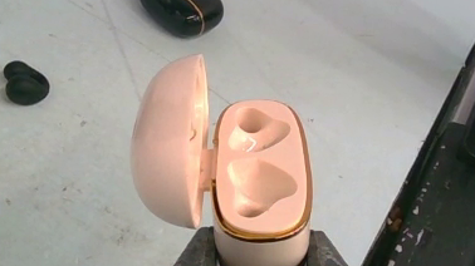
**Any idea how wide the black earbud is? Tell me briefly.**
Edge to edge, the black earbud spans 0.8 in.

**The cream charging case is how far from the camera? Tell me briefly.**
The distance between the lens and the cream charging case is 5.0 in.

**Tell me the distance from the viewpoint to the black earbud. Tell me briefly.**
Relative to the camera, the black earbud sits at a depth of 11.1 in.

